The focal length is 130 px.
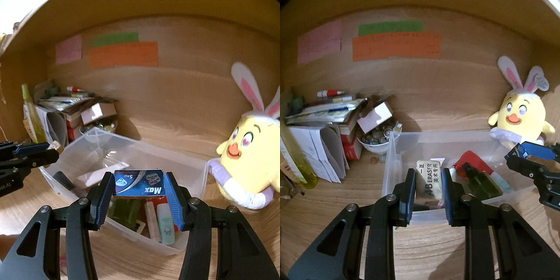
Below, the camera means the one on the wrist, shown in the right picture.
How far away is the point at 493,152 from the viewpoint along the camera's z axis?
30.8 centimetres

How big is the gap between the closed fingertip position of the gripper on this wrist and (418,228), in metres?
0.121

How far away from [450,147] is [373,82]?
23.6 cm

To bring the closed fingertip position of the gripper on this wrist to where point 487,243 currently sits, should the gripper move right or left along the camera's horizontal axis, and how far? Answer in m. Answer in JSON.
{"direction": "right", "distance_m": 0.020}

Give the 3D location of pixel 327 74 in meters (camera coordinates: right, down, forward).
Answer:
(-0.237, -0.162, 0.241)

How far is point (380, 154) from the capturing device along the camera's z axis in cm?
29.6

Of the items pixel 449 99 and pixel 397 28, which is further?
pixel 449 99

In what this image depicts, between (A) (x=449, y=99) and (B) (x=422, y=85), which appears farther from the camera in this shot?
(A) (x=449, y=99)

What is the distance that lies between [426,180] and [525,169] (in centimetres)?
11.2

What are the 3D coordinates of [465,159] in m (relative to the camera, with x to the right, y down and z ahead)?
(0.094, 0.040, 0.264)

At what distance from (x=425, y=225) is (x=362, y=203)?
0.396ft

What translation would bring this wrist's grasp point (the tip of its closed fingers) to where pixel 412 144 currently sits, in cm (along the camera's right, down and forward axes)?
(-2.3, -2.6, 14.0)

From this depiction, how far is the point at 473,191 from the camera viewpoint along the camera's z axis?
0.197 meters

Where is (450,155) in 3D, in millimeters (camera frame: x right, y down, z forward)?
(70, 36, 300)

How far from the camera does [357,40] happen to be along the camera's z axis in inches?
8.35

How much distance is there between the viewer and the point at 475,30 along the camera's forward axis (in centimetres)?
22.3

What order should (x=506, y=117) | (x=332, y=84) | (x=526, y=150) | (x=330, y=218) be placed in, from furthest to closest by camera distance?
(x=506, y=117), (x=332, y=84), (x=330, y=218), (x=526, y=150)

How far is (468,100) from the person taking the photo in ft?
1.141

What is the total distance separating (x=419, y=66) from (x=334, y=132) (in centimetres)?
23.3

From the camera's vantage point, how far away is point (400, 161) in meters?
0.275

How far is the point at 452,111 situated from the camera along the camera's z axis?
0.362 m

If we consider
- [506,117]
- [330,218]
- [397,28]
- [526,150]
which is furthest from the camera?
[506,117]

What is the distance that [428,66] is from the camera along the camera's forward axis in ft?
0.919

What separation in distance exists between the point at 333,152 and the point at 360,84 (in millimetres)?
173

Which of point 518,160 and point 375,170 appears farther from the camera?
point 375,170

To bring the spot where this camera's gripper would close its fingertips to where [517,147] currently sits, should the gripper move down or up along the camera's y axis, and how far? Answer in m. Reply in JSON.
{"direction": "up", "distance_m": 0.024}

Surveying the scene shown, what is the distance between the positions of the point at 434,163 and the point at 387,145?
0.166m
